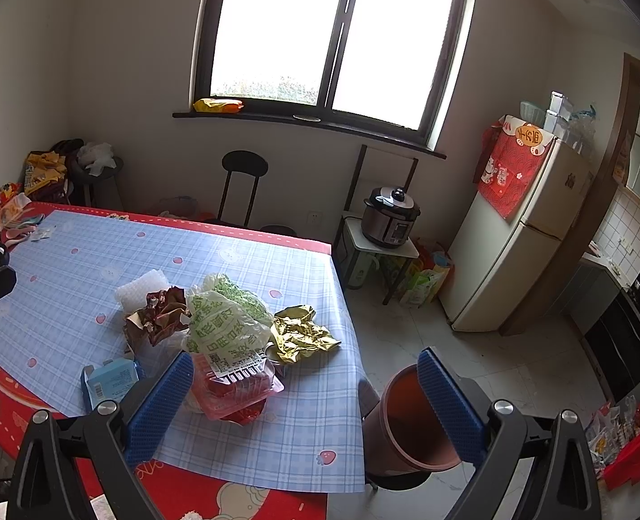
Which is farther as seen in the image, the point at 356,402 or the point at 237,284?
the point at 237,284

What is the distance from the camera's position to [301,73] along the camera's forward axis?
1290 mm

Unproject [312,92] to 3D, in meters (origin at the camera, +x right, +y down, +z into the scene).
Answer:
(-0.028, -0.958, 1.374)

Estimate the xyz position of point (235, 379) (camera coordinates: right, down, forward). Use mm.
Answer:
(-118, 168, 352)

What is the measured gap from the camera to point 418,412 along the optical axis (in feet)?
2.015

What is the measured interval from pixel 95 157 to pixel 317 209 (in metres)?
1.350

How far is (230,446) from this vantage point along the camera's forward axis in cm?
34.3

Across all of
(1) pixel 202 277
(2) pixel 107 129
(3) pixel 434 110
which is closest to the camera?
(1) pixel 202 277

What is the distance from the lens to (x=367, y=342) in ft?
4.866

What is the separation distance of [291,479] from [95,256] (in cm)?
72.1

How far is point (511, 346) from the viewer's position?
5.471 ft

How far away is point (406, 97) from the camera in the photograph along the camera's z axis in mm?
1447

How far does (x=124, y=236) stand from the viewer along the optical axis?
666mm

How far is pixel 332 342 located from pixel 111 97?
5.465 feet

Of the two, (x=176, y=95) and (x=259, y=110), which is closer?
(x=176, y=95)

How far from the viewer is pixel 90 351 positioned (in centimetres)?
38.4

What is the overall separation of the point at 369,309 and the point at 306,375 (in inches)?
49.66

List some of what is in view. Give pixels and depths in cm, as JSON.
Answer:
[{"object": "brown bin", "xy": [412, 421], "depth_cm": 61.5}]
